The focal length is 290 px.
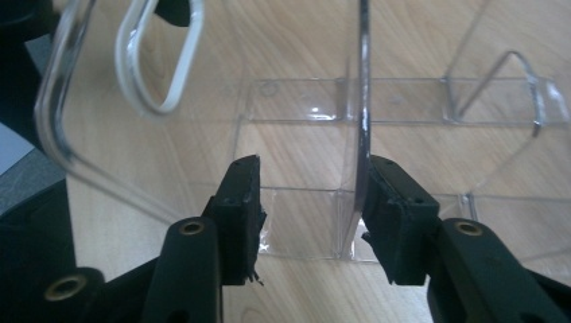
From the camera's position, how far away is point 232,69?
262 millimetres

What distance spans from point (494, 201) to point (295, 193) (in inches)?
5.04

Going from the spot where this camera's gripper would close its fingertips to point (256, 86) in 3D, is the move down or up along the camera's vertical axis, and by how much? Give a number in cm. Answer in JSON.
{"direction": "up", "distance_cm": 7.0}

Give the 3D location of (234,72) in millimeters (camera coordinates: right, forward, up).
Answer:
(-44, 260, 79)

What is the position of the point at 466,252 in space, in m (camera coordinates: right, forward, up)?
(0.038, 0.060, -0.019)

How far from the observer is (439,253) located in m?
0.068

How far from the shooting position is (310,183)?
0.205 metres

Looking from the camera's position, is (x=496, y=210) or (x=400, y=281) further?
(x=496, y=210)

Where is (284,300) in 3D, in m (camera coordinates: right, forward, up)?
(0.000, 0.175, -0.084)

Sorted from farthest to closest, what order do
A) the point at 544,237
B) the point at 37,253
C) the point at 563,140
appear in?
the point at 37,253
the point at 563,140
the point at 544,237

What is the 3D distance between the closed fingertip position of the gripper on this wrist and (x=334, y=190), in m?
0.094

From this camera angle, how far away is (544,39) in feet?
0.768

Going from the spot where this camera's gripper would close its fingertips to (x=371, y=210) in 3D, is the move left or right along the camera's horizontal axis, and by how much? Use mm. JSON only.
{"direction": "right", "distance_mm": 18}

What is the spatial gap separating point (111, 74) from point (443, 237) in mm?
310

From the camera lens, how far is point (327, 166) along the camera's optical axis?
0.210 m

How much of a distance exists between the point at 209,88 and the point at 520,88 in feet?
0.807

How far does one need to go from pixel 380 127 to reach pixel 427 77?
0.201 feet

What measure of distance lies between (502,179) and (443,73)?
0.307 ft

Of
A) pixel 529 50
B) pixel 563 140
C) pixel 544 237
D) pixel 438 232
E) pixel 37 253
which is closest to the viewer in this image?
pixel 438 232

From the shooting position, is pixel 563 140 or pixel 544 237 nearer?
pixel 544 237

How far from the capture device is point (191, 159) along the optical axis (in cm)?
22.6

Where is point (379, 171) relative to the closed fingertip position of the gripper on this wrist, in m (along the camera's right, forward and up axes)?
(0.020, -0.023, 0.003)

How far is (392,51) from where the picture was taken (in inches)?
9.77

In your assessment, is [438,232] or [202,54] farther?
[202,54]

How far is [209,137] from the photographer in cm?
23.3

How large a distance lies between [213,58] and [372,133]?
0.526ft

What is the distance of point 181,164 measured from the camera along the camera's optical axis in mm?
225
